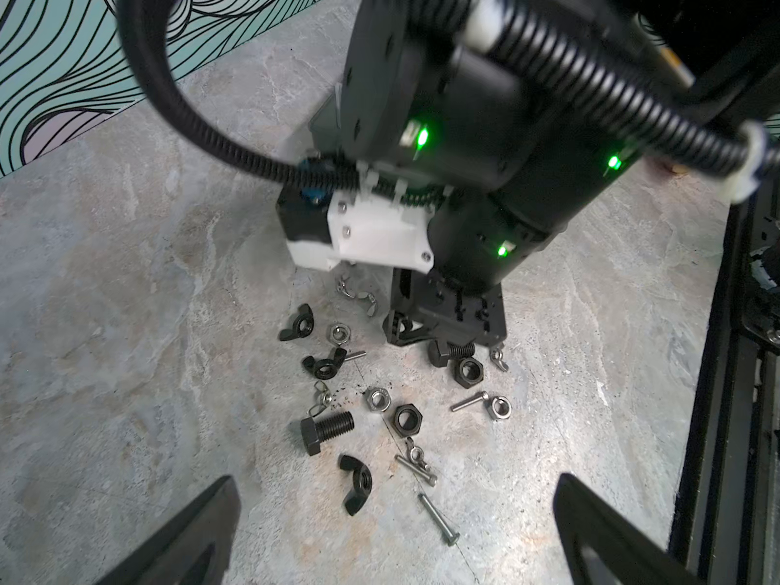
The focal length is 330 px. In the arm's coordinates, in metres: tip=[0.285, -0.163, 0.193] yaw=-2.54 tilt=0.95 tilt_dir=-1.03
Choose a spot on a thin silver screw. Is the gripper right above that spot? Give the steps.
Thin silver screw: at (438, 518)
Where the gripper would land: (379, 482)
Error right in the picture ~ 0.045 m
Error up in the picture ~ -0.023 m
Picture right, in the arm's axes = (cos(yaw), sin(yaw)) = (cos(-2.54), sin(-2.54)) = (-0.824, -0.566)
Picture up, in the arm's axes = (-sin(yaw), cos(yaw)) = (0.566, -0.824)
Move = error right * picture right + error up * picture up = 0.045 * (-0.824, -0.566) + (-0.023) * (0.566, -0.824) = (-0.050, -0.007) m
Goal = tip + move = (0.285, -0.163) + (-0.050, -0.007) = (0.235, -0.170) m
Distance to move = sqrt((-0.050)**2 + (-0.007)**2) = 0.050 m
Lined up (within 0.02 m)? 0.050 >= 0.02, so no
